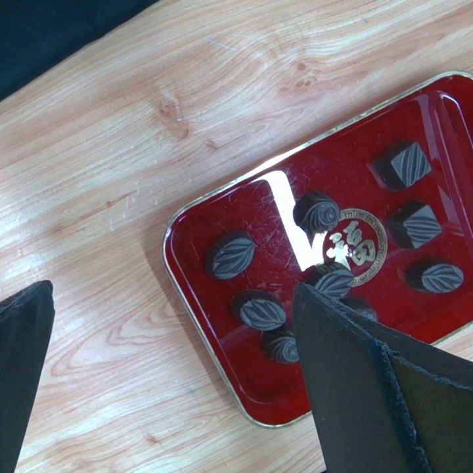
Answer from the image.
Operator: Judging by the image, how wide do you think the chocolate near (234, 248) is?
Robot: The true width of the chocolate near (234, 248) is 3.4 centimetres.
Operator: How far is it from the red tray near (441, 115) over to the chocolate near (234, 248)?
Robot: The direct distance between the red tray near (441, 115) and the chocolate near (234, 248) works out to 17.3 centimetres.
